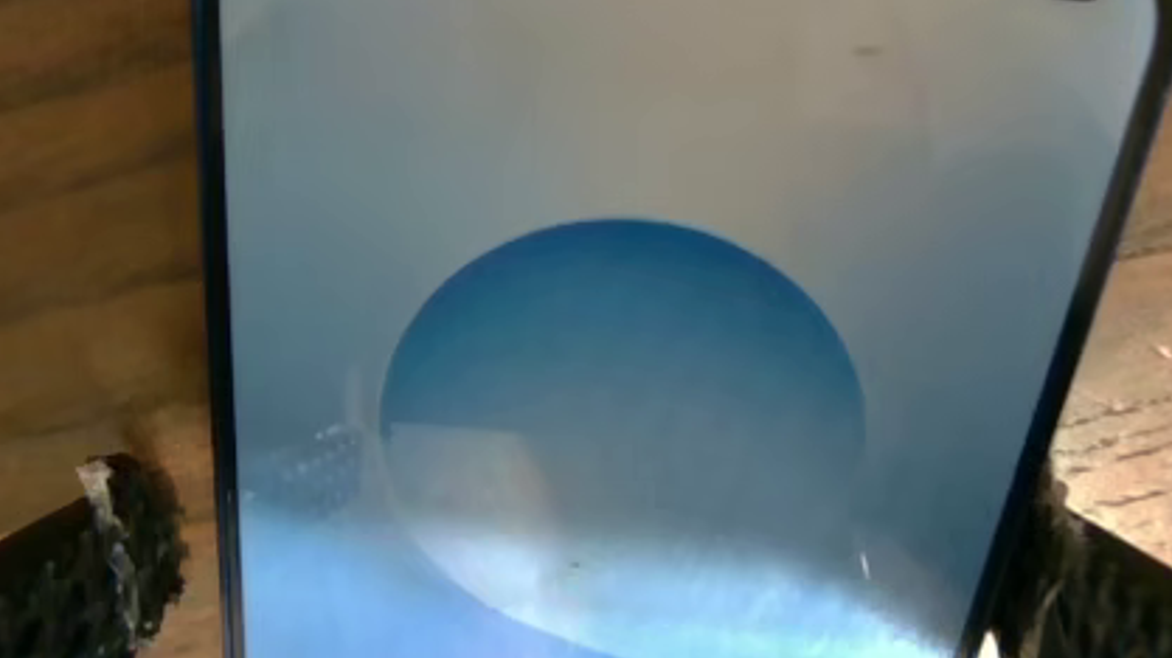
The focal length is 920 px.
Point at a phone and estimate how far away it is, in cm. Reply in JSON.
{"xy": [675, 130], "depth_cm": 7.6}
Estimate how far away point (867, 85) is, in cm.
7.4
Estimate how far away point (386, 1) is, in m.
0.072
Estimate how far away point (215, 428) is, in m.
0.090
